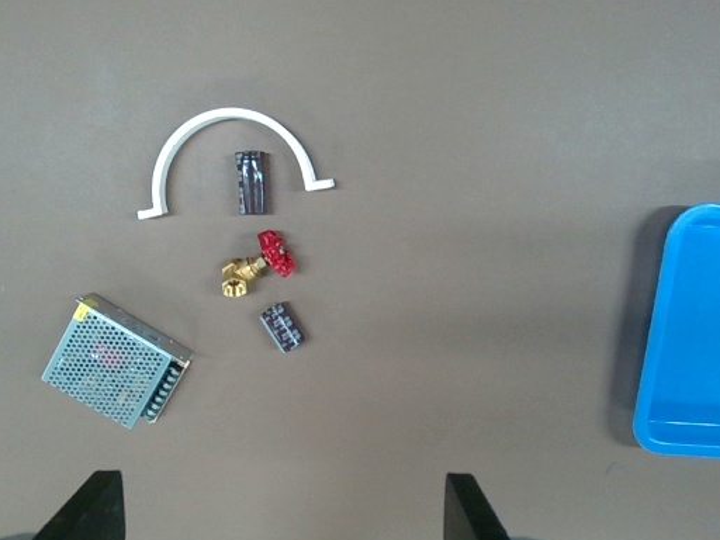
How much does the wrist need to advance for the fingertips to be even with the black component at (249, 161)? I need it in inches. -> 15.2
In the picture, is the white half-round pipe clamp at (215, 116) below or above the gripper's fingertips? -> Above
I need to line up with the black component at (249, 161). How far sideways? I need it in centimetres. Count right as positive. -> -5.8
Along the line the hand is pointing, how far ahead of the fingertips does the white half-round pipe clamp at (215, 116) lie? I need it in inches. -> 15.1
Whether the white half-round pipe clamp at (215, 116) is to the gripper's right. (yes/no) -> No
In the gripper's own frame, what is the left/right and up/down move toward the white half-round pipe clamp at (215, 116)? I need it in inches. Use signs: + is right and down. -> [-3.5, -8.1]
